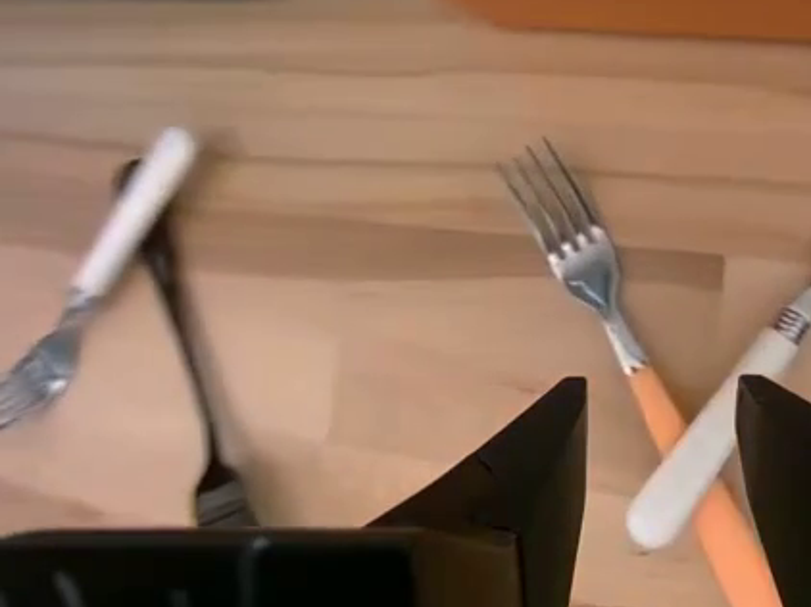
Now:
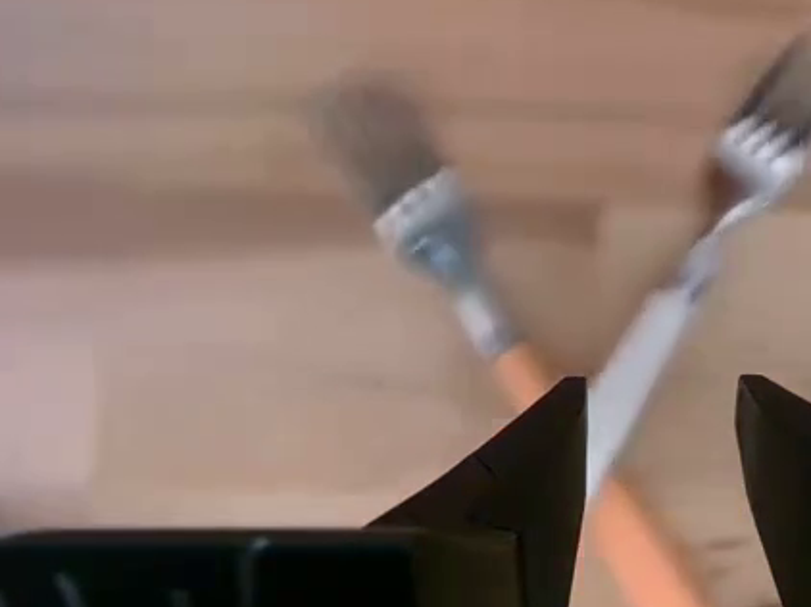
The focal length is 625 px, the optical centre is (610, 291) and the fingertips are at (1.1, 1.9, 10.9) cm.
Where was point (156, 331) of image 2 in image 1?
[379, 333]
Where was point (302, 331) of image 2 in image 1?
[486, 343]
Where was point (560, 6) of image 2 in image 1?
[704, 96]
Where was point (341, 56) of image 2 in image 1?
[530, 131]
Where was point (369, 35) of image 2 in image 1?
[552, 116]
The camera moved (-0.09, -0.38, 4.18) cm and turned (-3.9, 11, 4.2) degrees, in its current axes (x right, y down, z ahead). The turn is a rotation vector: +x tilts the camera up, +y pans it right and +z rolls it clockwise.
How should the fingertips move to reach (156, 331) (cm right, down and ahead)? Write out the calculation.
In image 1: (379, 333)
Lens distortion: small
Corrected for the turn = (379, 333) rotated by (3.9, -11, -4.2) degrees = (234, 315)
Shift in x = 234 − 156 = 78 px
Pixels from centre = 234 − 610 = -376 px
Depth = (focal length × move right − pixels from centre × move ahead) ÷ shift = (625 × (-0.09) − (-376) × 4.18) ÷ 78 = (-56.25 − (-1571.68)) ÷ 78 = 1515.43 ÷ 78 = 19.4 cm
Right of the camera = (x − centre x) × depth ÷ focal length = (156 − 610) × 19.4 ÷ 625 = -14.1 cm
Down from the camera = (y − centre y) × depth ÷ focal length = (331 − 291) × 19.4 ÷ 625 = 1.2 cm
Offset = (right, down, depth) − fingertips = (-14.1, 1.2, 19.4) − (1.1, 1.9, 10.9) = (-15.2, -0.7, 8.5) cm
Is that point where the fingertips would close? no
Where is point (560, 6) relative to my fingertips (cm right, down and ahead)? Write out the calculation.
In image 1: (704, 96)
Lens distortion: small
Corrected for the turn = (704, 96) rotated by (3.9, -11, -4.2) degrees = (568, 48)
Shift in y = 48 − 6 = 42 px
Pixels from centre = 48 − 291 = -243 px
Depth = (focal length × move down − pixels from centre × move ahead) ÷ shift = (625 × (-0.38) − (-243) × 4.18) ÷ 42 = (-237.5 − (-1015.74)) ÷ 42 = 778.24 ÷ 42 = 18.5 cm
Right of the camera = (x − centre x) × depth ÷ focal length = (560 − 610) × 18.5 ÷ 625 = -1.5 cm
Down from the camera = (y − centre y) × depth ÷ focal length = (6 − 291) × 18.5 ÷ 625 = -8.4 cm
Offset = (right, down, depth) − fingertips = (-1.5, -8.4, 18.5) − (1.1, 1.9, 10.9) = (-2.6, -10.3, 7.6) cm
Is that point where the fingertips would close? no
